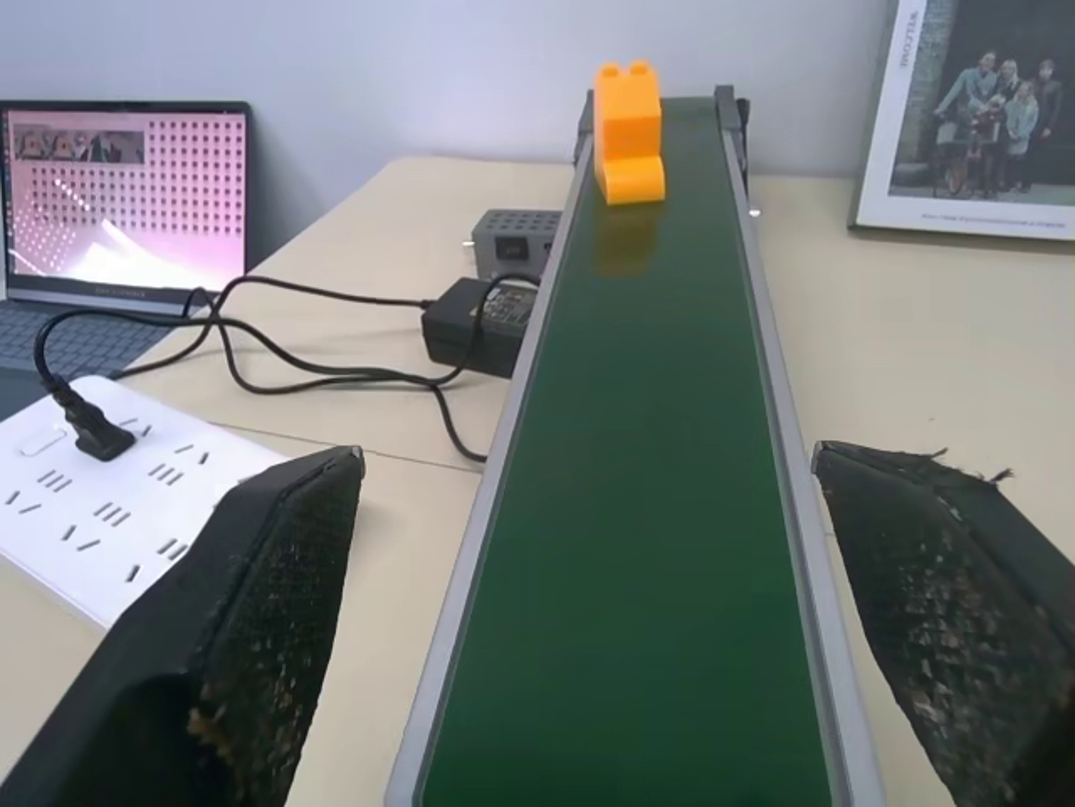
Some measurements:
longest extent of the block at (629, 167): 3 inches
larger camera distance the black adapter at (449, 318) or the dark green conveyor at (635, 651): the black adapter
